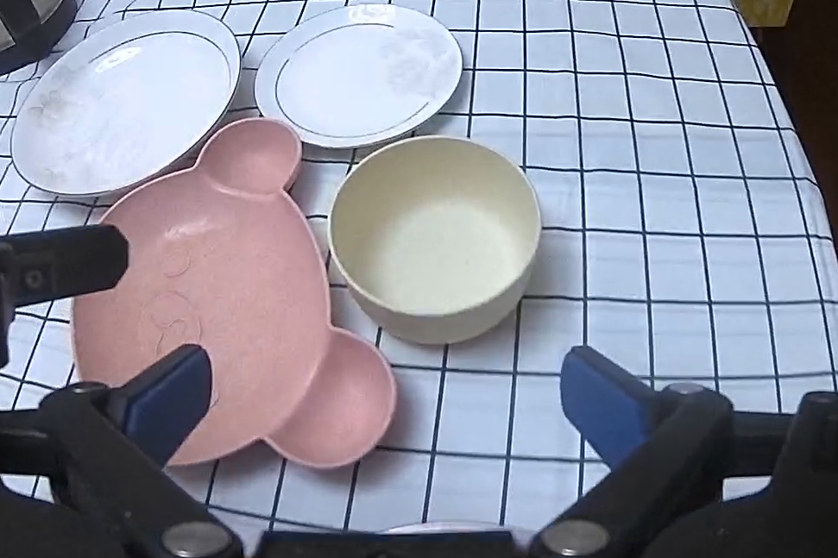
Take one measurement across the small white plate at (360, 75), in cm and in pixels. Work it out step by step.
Real span ≈ 15.9 cm
Opposite edges: (254, 87), (463, 66)
Span in pixels = √((463 − 254)² + (87 − 66)²) = 210 px
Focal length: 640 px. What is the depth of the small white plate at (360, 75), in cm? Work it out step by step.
Distance from the camera = focal length × real span / span in pixels = 640 × 15.9 / 210 = 48.5 cm
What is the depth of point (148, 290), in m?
0.394
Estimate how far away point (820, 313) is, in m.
0.325
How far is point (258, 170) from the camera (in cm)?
42.6
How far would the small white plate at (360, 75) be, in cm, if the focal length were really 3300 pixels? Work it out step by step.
Distance from the camera = focal length × real span / span in pixels = 3300 × 15.9 / 210 = 249.9 cm
